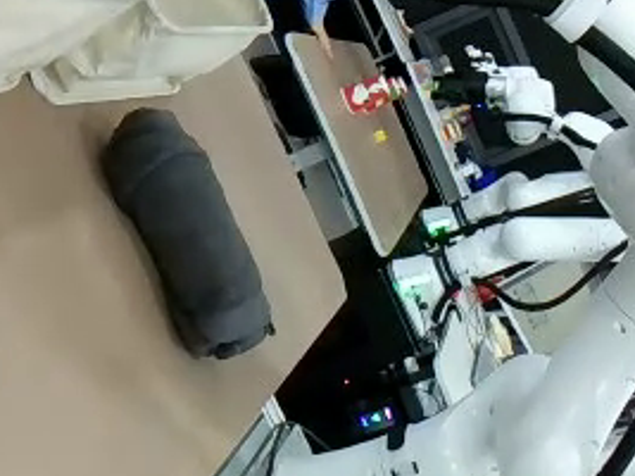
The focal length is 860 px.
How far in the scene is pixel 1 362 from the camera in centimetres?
47.5

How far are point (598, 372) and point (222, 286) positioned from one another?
427 millimetres

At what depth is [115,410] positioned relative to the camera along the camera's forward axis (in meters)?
0.565

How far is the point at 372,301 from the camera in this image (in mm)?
2104

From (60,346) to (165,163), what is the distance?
188mm

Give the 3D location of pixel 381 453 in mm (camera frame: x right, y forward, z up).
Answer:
(80, 1042, -265)

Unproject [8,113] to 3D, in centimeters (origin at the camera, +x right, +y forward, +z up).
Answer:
(-21.9, 58.6, 9.2)

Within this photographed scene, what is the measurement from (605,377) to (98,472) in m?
0.554

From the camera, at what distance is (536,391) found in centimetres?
93.0

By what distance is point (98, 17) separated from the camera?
53.0 centimetres

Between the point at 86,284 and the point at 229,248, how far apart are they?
127 mm

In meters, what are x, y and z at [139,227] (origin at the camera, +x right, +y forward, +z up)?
(-0.144, 0.688, 0.010)

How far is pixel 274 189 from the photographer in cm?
107.7

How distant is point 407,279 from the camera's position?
7.244 feet

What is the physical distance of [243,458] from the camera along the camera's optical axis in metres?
1.030

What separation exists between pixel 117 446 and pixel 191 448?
9.3 centimetres

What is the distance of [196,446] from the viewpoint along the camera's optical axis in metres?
0.645
